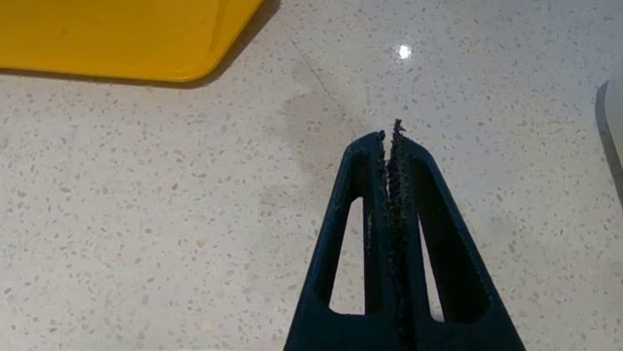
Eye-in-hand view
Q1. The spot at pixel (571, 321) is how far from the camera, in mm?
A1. 303

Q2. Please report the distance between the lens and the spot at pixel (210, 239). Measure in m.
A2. 0.316

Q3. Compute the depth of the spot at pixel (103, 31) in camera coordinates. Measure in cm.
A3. 37.1

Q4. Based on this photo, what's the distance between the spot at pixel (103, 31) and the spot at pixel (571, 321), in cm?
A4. 34.6

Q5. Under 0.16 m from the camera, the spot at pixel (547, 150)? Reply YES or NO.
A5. NO.

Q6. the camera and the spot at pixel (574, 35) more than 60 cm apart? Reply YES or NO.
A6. NO.

